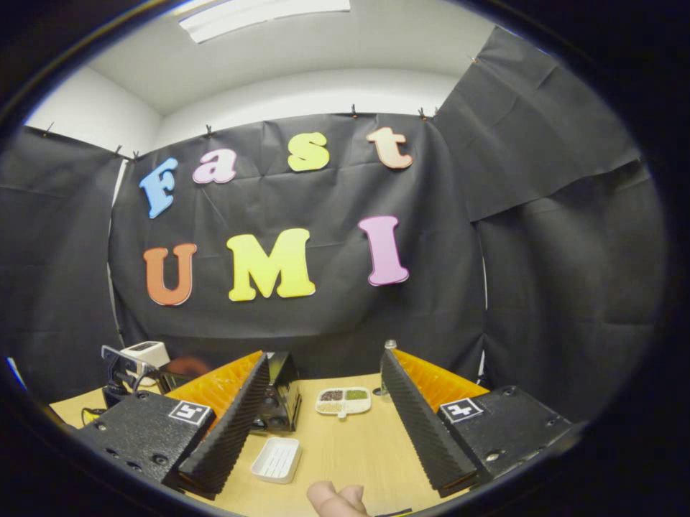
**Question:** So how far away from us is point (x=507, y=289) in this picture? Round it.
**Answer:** 28 in

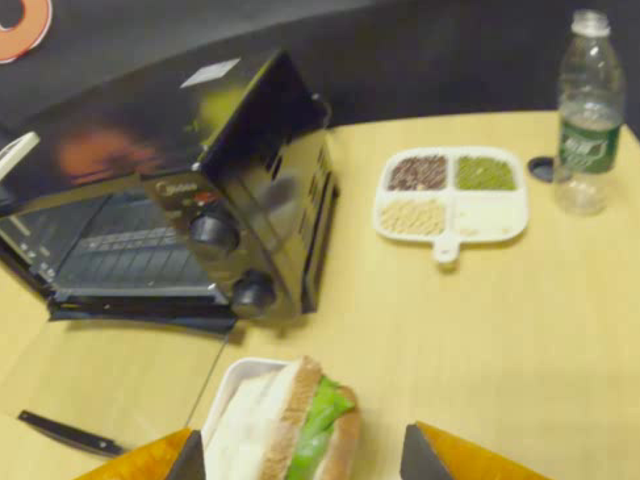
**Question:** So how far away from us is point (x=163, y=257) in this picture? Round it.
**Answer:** 18 in

